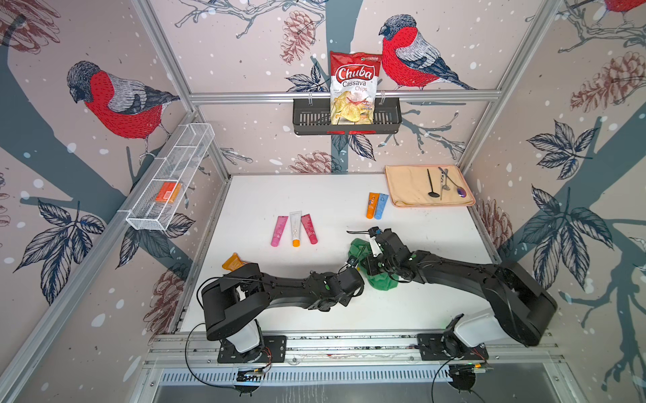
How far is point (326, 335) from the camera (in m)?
0.778
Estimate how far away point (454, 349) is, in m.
0.653
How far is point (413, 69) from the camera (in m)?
0.907
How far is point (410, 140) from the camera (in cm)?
116.3
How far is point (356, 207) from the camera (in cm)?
109.0
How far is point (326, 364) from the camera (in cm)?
72.6
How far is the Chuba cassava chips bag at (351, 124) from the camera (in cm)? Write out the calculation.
Real size ≈ 15.5 cm
Edge pixels: (330, 124), (372, 124)
Apparent size = 372 - 330 = 42 px
Focal length ≈ 240 px
Depth = focal length · real size / apparent size = 240 · 15.5 / 42 = 88.6 cm
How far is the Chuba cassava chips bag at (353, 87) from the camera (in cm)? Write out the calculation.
Real size ≈ 17.0 cm
Edge pixels: (329, 87), (377, 87)
Apparent size = 377 - 329 = 48 px
Depth = focal length · real size / apparent size = 240 · 17.0 / 48 = 85.0 cm
